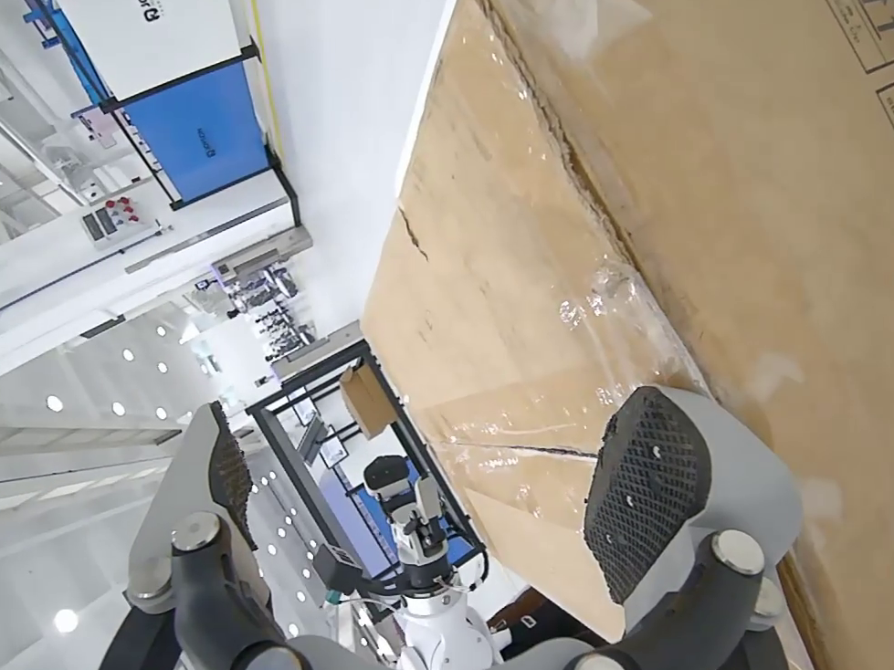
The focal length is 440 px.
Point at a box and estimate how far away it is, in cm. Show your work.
Position in the image: (365, 398)
Edge pixels: (348, 368), (382, 429)
Span in the image = √((382 - 348)² + (429 - 368)²) = 70 px
Physical span ≈ 21.4 cm
Distance = focal length × physical span / span in the image = 440 × 21.4 / 70 = 134.5 cm
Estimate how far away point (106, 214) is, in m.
3.381
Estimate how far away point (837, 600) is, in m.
0.098
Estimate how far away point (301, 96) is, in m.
2.676
